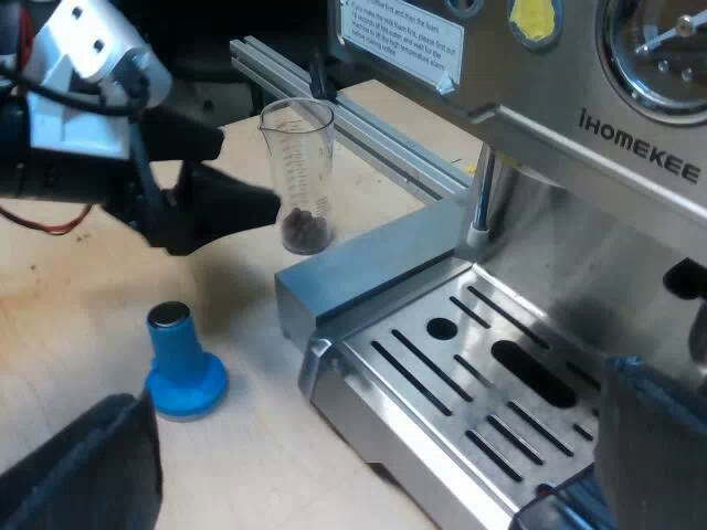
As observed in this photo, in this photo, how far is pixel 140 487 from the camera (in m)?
0.10

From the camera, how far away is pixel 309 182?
0.49m

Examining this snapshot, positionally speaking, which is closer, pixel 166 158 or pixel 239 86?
pixel 166 158

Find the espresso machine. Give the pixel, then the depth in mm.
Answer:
(619, 145), 189 mm

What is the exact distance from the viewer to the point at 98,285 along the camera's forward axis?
515mm

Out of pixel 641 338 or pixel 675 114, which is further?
pixel 641 338

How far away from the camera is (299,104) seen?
1.646 feet

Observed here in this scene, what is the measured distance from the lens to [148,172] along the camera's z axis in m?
0.37

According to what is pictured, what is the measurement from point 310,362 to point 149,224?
0.397 ft

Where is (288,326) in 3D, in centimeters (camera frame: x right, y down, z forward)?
(-5.1, 3.4, 46.4)

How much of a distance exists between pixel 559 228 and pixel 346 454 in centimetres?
18.1

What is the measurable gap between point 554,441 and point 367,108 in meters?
0.47

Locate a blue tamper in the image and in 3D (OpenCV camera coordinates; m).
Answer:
(181, 363), at (-0.109, 0.052, 0.404)

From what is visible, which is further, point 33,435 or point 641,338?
point 33,435

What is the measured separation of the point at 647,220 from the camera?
19.1 centimetres

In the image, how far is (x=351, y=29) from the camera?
265 millimetres

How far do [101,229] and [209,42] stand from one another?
3.146 feet

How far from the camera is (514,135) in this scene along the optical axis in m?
0.22

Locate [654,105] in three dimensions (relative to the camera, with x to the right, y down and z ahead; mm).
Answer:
(75, -44, 176)
